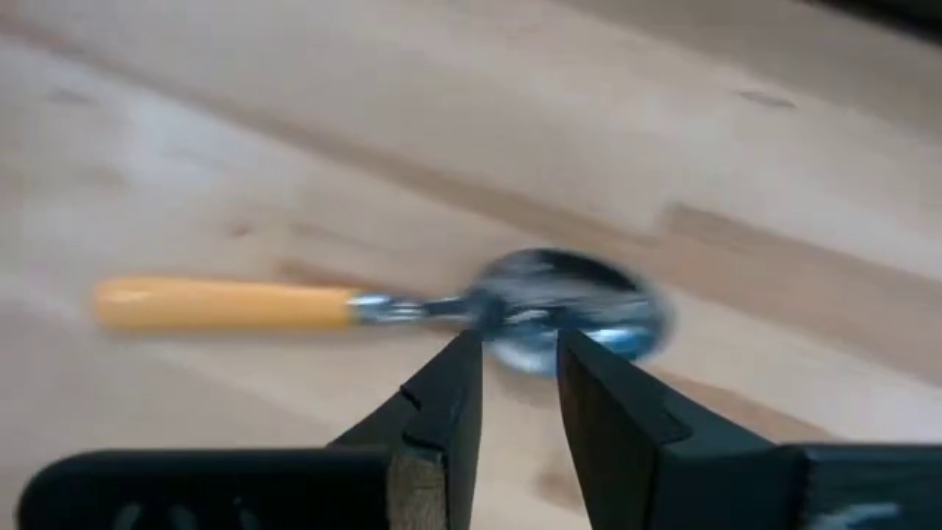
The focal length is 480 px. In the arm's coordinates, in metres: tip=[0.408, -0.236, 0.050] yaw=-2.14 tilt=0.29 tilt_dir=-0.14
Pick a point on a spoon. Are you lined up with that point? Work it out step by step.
Spoon: pixel (501, 312)
Spot straight below the gripper: (531, 310)
Error right in the image ≈ -0.010 m
Error up in the image ≈ -0.001 m
Image right, in the arm's axes = (cos(yaw), sin(yaw)) = (cos(-2.14), sin(-2.14)) = (-0.539, -0.842)
Image up, in the arm's axes = (-sin(yaw), cos(yaw)) = (0.842, -0.539)
Move = error right × image right + error up × image up = -0.010 × (-0.539, -0.842) + (-0.001) × (0.842, -0.539) = (0.005, 0.009) m
New position = tip + move = (0.408, -0.236) + (0.005, 0.009) = (0.413, -0.227) m
Length of the move = √(0.005² + 0.009²) = 0.010 m
Lined up (within 0.02 m)? 0.010 < 0.02, so yes
